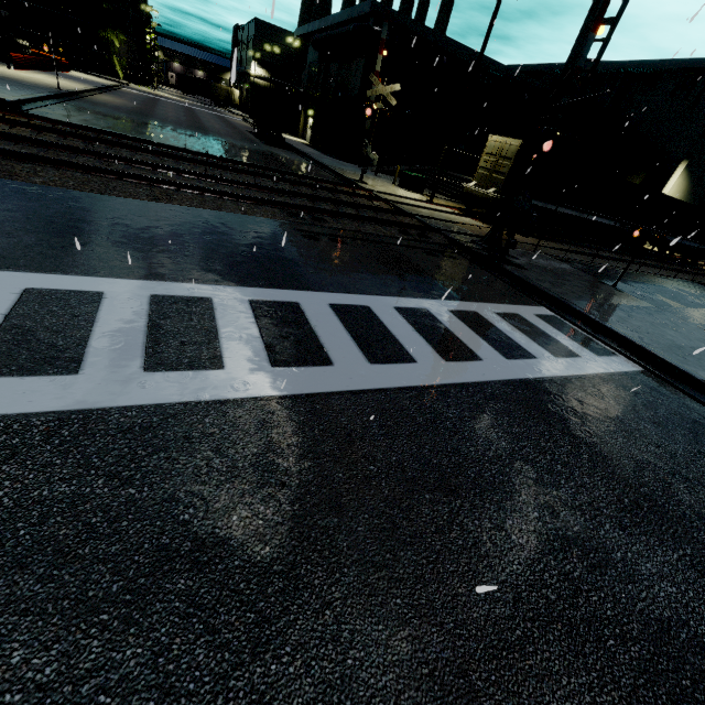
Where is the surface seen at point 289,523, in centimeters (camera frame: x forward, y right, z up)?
(281, -50, -136)

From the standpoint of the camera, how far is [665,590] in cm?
315

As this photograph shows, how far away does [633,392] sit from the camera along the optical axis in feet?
21.3

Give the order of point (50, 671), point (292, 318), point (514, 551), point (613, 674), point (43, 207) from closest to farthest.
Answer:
point (50, 671), point (613, 674), point (514, 551), point (292, 318), point (43, 207)

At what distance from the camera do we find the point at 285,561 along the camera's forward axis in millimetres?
2568

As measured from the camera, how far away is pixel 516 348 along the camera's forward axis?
6836 mm

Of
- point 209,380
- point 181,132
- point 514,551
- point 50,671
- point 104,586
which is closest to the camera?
point 50,671

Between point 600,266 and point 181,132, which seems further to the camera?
point 181,132

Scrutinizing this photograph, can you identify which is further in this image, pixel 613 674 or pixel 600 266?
pixel 600 266

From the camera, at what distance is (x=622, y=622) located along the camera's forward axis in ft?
9.22

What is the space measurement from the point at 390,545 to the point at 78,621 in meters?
2.06

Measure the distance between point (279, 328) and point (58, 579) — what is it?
11.9ft

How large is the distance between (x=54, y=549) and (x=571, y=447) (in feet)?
17.4

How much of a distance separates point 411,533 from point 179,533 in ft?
6.00

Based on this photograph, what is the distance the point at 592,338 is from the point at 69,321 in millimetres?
10067

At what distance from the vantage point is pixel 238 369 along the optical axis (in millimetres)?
4238

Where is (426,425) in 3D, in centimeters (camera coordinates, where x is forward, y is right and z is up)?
(424, 89, -88)

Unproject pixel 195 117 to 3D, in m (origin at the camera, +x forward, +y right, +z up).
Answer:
(34.50, -15.36, 23.02)

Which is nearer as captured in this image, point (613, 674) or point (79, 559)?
point (79, 559)

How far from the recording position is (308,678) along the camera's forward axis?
6.77 feet

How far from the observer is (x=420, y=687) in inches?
84.8

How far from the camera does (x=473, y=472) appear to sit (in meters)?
3.79

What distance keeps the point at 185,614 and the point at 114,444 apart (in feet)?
5.08
